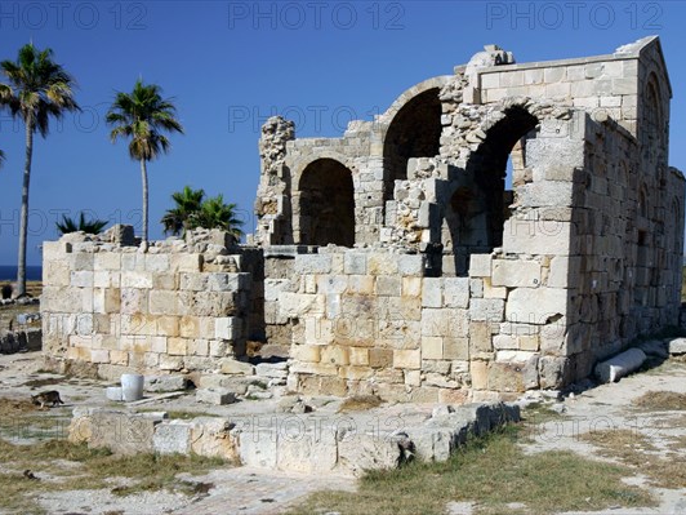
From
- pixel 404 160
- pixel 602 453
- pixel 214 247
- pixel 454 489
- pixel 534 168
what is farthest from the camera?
pixel 404 160

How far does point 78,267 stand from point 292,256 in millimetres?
4788

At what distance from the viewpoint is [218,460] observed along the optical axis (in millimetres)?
7940

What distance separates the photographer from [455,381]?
37.9 ft

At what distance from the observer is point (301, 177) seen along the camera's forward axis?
939 inches

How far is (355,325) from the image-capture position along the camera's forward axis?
1221 cm

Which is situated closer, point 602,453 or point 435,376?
point 602,453

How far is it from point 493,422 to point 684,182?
46.5 ft

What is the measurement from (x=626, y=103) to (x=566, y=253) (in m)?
5.40

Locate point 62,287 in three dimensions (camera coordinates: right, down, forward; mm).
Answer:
(-5200, 550, 15084)

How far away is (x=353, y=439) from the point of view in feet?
24.5

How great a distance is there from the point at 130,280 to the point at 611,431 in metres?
8.82

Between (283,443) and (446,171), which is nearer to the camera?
(283,443)

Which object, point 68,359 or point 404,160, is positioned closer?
point 68,359

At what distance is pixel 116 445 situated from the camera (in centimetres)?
843

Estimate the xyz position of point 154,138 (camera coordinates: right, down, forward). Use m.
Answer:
(-7.47, -4.70, 32.14)

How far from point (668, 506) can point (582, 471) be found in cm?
100

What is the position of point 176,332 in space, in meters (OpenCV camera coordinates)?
(-2.89, 1.29, 14.04)

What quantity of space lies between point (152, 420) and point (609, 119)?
873 cm

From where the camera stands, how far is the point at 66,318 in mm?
14997

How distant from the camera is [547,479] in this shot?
7080 mm

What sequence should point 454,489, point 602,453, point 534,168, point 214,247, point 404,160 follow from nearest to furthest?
point 454,489 → point 602,453 → point 534,168 → point 214,247 → point 404,160

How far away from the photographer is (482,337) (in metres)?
11.4
